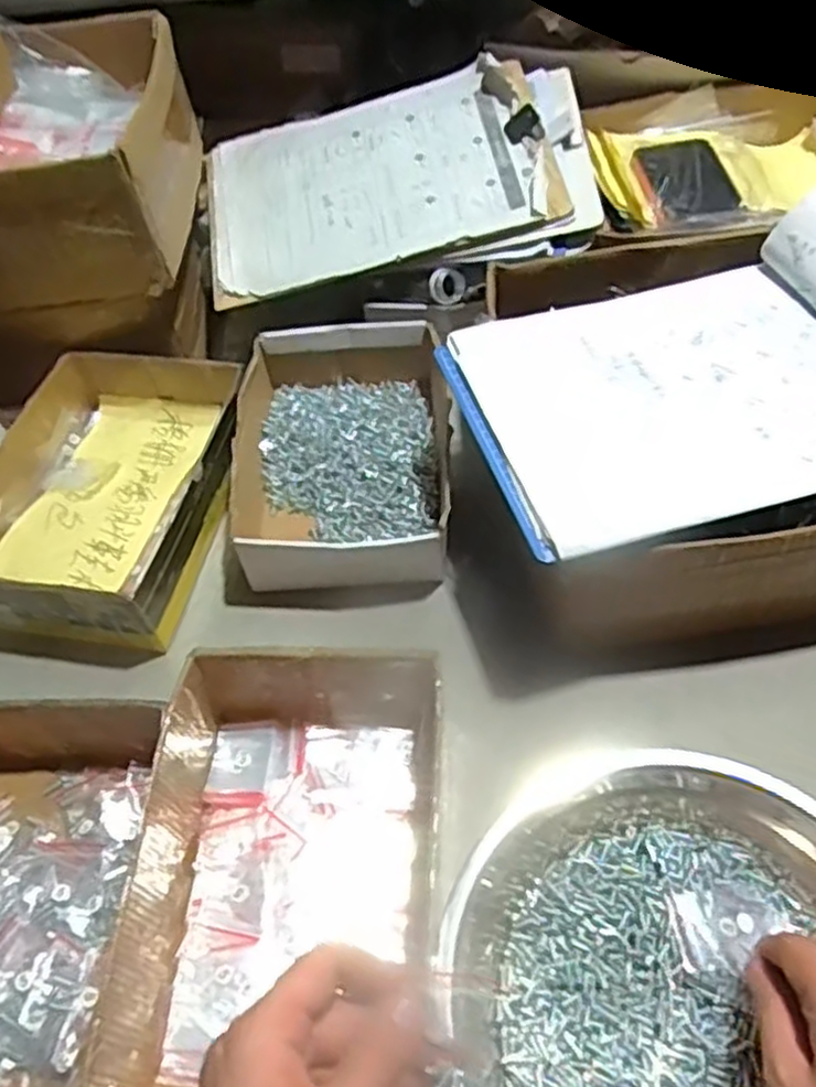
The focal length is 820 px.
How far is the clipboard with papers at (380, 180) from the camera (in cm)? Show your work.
Opposite edges: (210, 220), (583, 130)
Physical size parallel to the image plane: about 36.5 cm
Size in pixels = sqrt((583 - 210)^2 + (220 - 130)^2) = 384 px
Depth = focal length * physical size / size in pixels = 820 * 36.5 / 384 = 77.9 cm
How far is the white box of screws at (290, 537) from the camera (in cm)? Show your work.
Opposite edges: (338, 324), (338, 587)
Physical size parallel to the image plane: about 22.7 cm
Size in pixels = 587 - 324 = 263 px
Depth = focal length * physical size / size in pixels = 820 * 22.7 / 263 = 70.8 cm
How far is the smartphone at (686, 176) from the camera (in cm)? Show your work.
Opposite edges: (639, 181), (732, 181)
Physical size parallel to the image plane: about 8.9 cm
Size in pixels = 732 - 639 = 93 px
Depth = focal length * physical size / size in pixels = 820 * 8.9 / 93 = 78.5 cm
